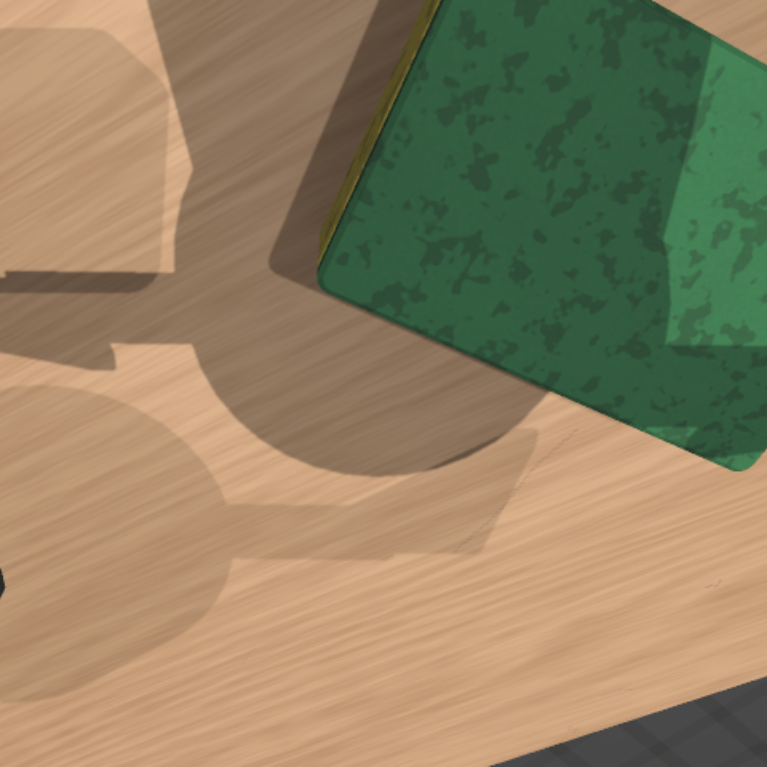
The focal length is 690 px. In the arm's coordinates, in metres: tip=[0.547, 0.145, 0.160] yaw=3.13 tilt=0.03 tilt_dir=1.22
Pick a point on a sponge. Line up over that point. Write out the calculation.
Sponge: at (600, 214)
Where the gripper would land: (369, 378)
Error right in the image ≈ 0.033 m
Error up in the image ≈ 0.041 m
Image right, in the arm's axes = (cos(yaw), sin(yaw)) = (cos(3.13), sin(3.13)) = (-1.000, 0.012)
Image up, in the arm's axes = (-sin(yaw), cos(yaw)) = (-0.012, -1.000)
Move = error right * image right + error up * image up = 0.033 * (-1.000, 0.012) + 0.041 * (-0.012, -1.000) = (-0.033, -0.041) m
Goal = tip + move = (0.547, 0.145) + (-0.033, -0.041) = (0.514, 0.104) m
Length of the move = sqrt((-0.033)^2 + (-0.041)^2) = 0.053 m
Already lined up (within 0.02 m)? 0.053 >= 0.02, so no
